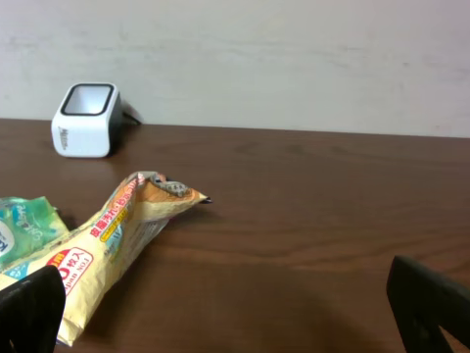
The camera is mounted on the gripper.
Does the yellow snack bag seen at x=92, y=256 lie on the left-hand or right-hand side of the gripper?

Left.

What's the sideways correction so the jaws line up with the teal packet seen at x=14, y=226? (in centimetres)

Left: 18.9 cm.

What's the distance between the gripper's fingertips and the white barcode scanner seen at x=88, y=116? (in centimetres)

Approx. 44.8 cm.

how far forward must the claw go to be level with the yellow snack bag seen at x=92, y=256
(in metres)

Approx. 0.115 m.

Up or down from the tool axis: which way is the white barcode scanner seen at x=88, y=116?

Down.

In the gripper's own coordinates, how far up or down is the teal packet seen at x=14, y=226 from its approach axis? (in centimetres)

Down: 9.2 cm.

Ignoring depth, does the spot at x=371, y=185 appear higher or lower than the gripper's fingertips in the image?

Higher.

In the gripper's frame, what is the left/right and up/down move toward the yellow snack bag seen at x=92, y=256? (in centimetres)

Left: 9.4 cm, down: 8.0 cm.

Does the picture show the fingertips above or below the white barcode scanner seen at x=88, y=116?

Below.

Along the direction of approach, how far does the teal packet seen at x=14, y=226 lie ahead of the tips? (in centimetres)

Approx. 17.0 cm.

